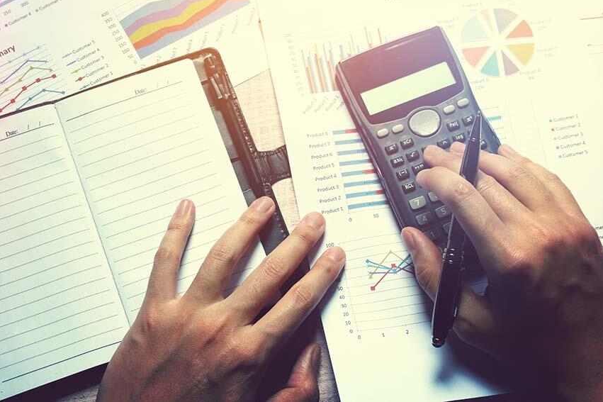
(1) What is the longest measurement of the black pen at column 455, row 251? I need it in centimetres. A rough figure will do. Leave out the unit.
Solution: 14
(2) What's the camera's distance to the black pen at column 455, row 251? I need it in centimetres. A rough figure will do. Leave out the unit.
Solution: 40
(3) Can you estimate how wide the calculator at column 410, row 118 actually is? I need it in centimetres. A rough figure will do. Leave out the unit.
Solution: 8
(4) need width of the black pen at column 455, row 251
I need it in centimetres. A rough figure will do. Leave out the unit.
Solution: 1
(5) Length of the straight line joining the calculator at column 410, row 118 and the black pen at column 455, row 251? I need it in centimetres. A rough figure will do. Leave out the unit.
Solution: 9
